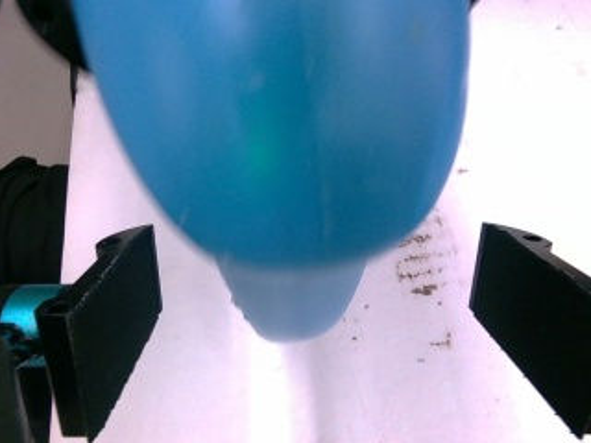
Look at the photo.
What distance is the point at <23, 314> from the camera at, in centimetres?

~6.9 cm

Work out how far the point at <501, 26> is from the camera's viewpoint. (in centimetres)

~34.9 cm

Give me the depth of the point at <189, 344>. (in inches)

~9.8 in

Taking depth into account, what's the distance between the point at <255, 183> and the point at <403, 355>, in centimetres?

~22.9 cm

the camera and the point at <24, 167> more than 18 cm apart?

Yes

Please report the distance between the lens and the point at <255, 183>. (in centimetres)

~5.0 cm

